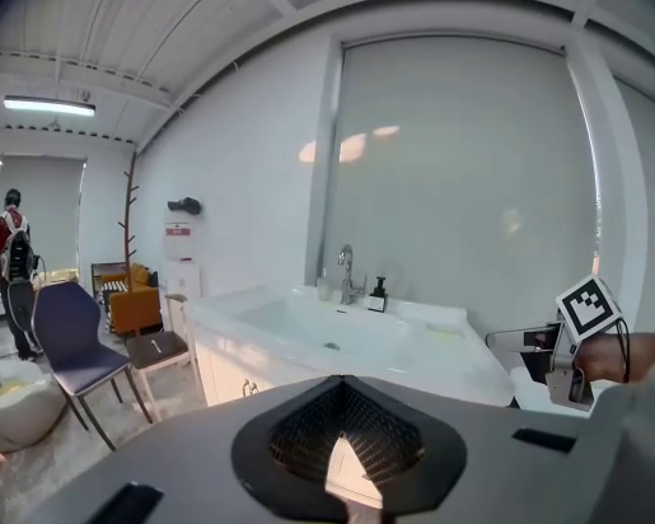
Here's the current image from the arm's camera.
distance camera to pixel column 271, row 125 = 110 cm
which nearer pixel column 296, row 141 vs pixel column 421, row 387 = pixel column 421, row 387
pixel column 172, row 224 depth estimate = 129 cm
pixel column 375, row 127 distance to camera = 96 cm
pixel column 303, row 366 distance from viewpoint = 44 cm
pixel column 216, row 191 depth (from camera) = 135 cm
